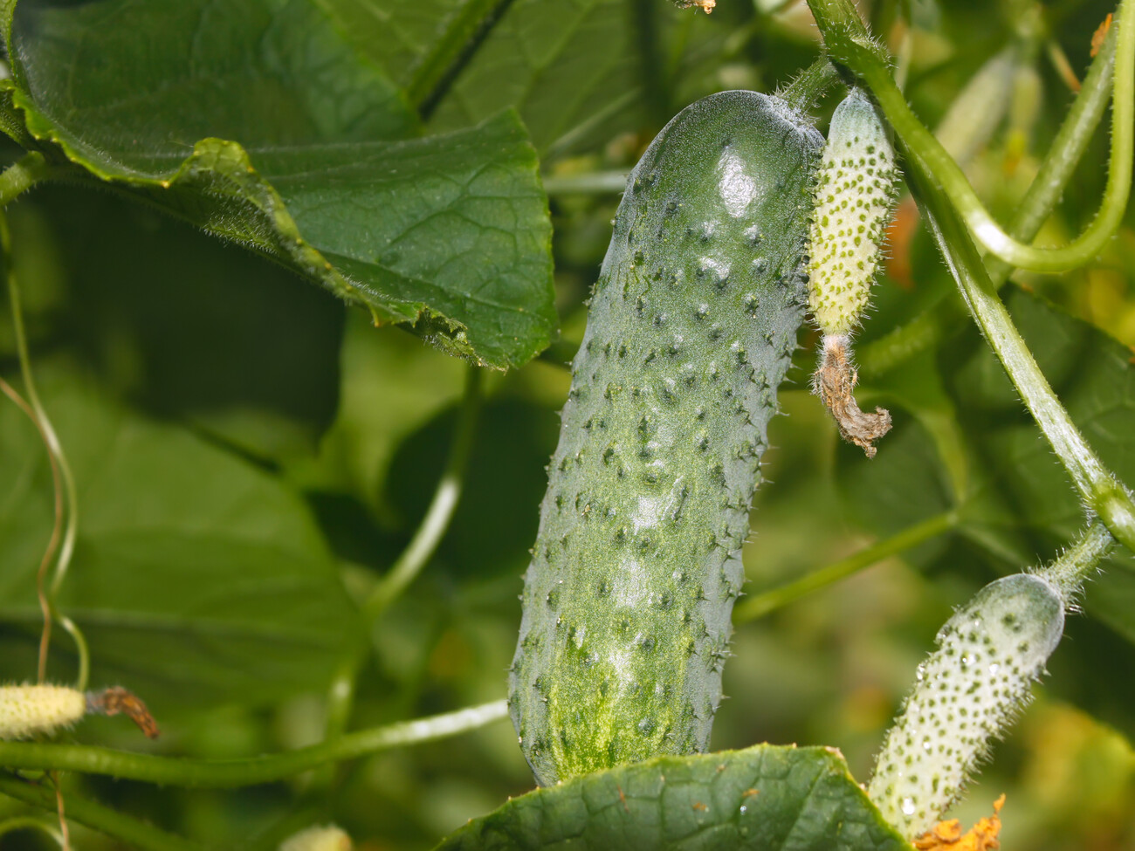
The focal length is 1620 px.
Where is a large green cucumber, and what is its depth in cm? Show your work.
Location: (663, 443)
Edge pixels: (583, 772), (748, 92)
Apparent size = sqrt((748 - 583)^2 + (772 - 92)^2) = 700 px
Physical size ≈ 11.3 cm
Distance = focal length * physical size / apparent size = 1620 * 11.3 / 700 = 26.2 cm
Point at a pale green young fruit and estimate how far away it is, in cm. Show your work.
Location: (965, 698)
Edge pixels: (890, 820), (1042, 578)
Apparent size = sqrt((1042 - 890)^2 + (820 - 578)^2) = 286 px
Physical size ≈ 4.4 cm
Distance = focal length * physical size / apparent size = 1620 * 4.4 / 286 = 24.9 cm
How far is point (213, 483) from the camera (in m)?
0.346
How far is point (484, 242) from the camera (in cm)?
27.7
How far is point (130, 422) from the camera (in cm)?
34.0
